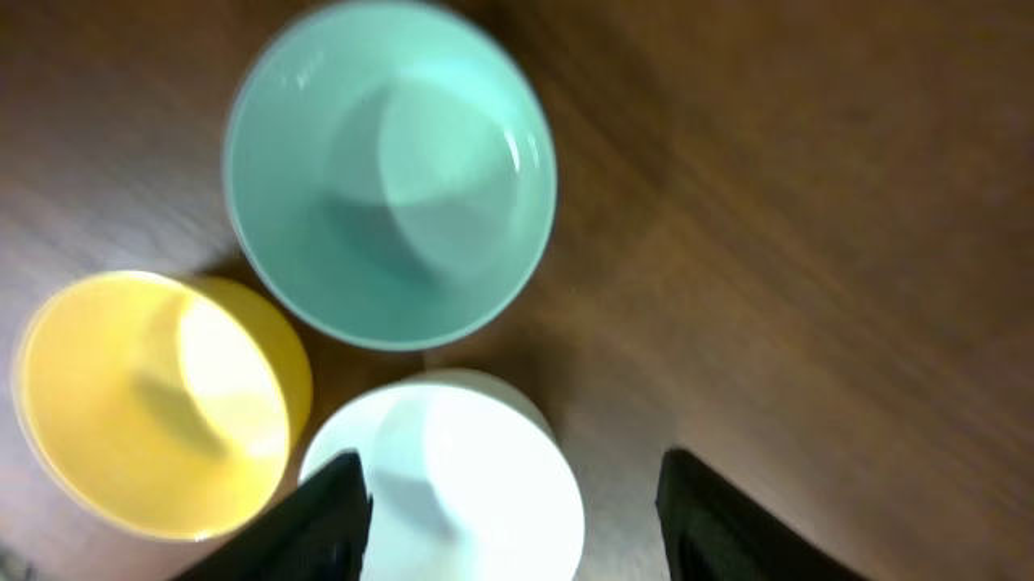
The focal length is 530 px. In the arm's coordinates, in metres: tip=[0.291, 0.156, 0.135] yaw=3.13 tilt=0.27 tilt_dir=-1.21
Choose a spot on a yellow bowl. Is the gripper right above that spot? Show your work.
Yellow bowl: at (163, 397)
Spot straight below the gripper: (549, 302)
Error right in the image ≈ -0.193 m
Error up in the image ≈ -0.055 m
Image right, in the arm's axes = (cos(yaw), sin(yaw)) = (cos(3.13), sin(3.13)) = (-1.000, 0.012)
Image up, in the arm's axes = (-sin(yaw), cos(yaw)) = (-0.012, -1.000)
Move = error right × image right + error up × image up = -0.193 × (-1.000, 0.012) + (-0.055) × (-0.012, -1.000) = (0.194, 0.053) m
Target = tip + move = (0.291, 0.156) + (0.194, 0.053) = (0.485, 0.209) m
Length of the move = √(0.194² + 0.053²) = 0.201 m
Lined up (within 0.02 m)? 0.201 ≥ 0.02, so no
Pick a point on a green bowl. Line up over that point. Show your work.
Green bowl: at (390, 160)
Spot straight below the gripper: (549, 302)
Error right in the image ≈ -0.070 m
Error up in the image ≈ 0.061 m
Image right, in the arm's axes = (cos(yaw), sin(yaw)) = (cos(3.13), sin(3.13)) = (-1.000, 0.012)
Image up, in the arm's axes = (-sin(yaw), cos(yaw)) = (-0.012, -1.000)
Move = error right × image right + error up × image up = -0.070 × (-1.000, 0.012) + 0.061 × (-0.012, -1.000) = (0.069, -0.062) m
Target = tip + move = (0.291, 0.156) + (0.069, -0.062) = (0.360, 0.094) m
Length of the move = √(0.069² + (-0.062)²) = 0.093 m
Lined up before moving (within 0.02 m)? 0.093 ≥ 0.02, so no
